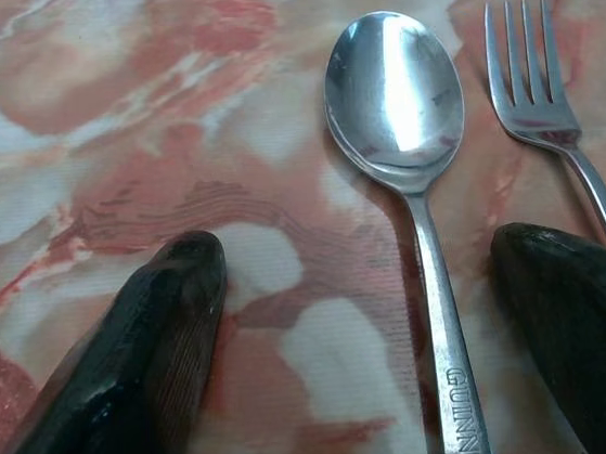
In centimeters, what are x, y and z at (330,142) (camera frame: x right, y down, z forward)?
(0.8, -2.6, 13.2)

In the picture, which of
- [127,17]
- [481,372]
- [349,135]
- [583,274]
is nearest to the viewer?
[583,274]

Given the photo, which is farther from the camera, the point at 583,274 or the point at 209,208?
the point at 209,208

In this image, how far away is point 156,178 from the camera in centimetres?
13.0

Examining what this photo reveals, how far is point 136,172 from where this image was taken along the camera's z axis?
132 mm

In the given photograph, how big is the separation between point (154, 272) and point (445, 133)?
3.26 inches

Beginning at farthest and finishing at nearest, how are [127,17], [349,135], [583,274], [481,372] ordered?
[127,17] → [349,135] → [481,372] → [583,274]

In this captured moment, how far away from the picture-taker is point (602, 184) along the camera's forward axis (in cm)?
11.6

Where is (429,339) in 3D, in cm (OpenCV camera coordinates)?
(2.8, 2.5, 9.8)

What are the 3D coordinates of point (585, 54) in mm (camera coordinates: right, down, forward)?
(100, -61, 150)

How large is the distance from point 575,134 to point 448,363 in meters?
0.083

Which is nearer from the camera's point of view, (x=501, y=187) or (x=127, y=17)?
(x=501, y=187)

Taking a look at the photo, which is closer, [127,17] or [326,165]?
[326,165]

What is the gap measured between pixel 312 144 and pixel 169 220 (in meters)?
0.047

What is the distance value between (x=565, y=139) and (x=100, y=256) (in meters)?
0.134

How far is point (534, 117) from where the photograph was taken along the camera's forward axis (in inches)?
5.13

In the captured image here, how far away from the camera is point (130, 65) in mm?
160

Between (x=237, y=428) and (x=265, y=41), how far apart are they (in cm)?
13.1

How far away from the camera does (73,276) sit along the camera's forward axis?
4.49 inches

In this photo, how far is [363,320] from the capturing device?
10.2cm

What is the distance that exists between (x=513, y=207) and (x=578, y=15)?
102 millimetres

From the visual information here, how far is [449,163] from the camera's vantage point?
0.387 feet

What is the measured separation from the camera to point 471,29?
0.160 meters
